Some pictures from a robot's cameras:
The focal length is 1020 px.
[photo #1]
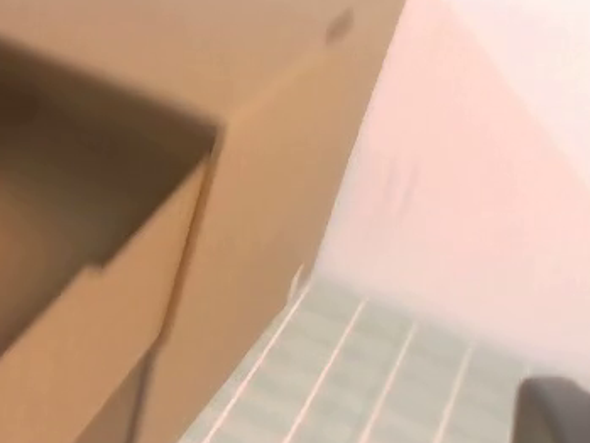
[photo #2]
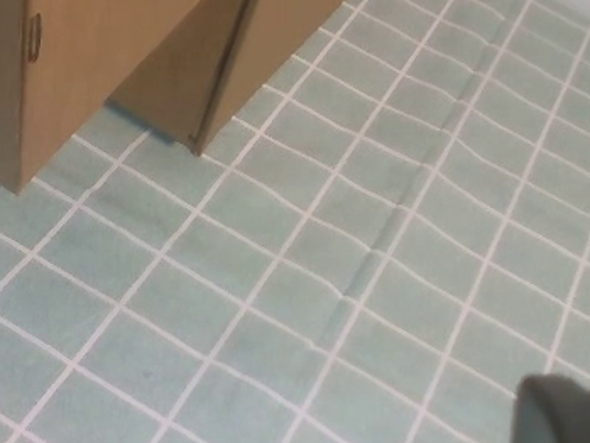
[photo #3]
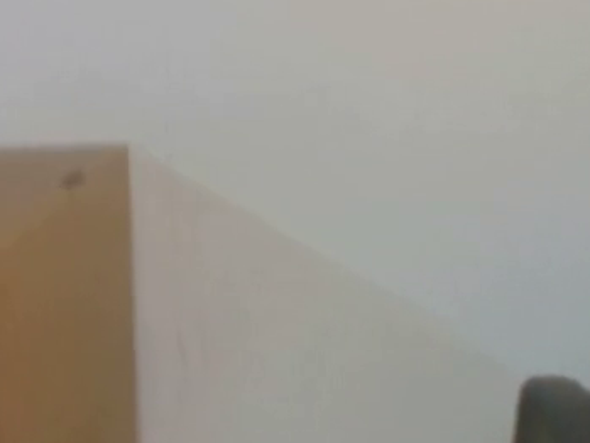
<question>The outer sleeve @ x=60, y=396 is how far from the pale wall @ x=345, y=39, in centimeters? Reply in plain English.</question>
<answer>Measured in 3D, the distance from the pale wall @ x=345, y=39 to the outer sleeve @ x=60, y=396 is 33.1 cm.</answer>
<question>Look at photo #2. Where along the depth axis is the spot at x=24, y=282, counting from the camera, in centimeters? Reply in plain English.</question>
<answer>Relative to the camera, the spot at x=24, y=282 sits at a depth of 45.2 cm.</answer>
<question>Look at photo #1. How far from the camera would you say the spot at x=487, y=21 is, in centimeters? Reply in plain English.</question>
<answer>In camera coordinates, the spot at x=487, y=21 has a depth of 75.9 cm.</answer>
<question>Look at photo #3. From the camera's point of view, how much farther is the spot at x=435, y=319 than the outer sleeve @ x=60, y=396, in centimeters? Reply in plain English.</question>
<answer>The distance from the camera to the spot at x=435, y=319 exceeds that to the outer sleeve @ x=60, y=396 by 22.8 cm.</answer>
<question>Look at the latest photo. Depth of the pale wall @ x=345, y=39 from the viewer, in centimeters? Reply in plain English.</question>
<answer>By my estimate, the pale wall @ x=345, y=39 is 73.0 cm from the camera.</answer>
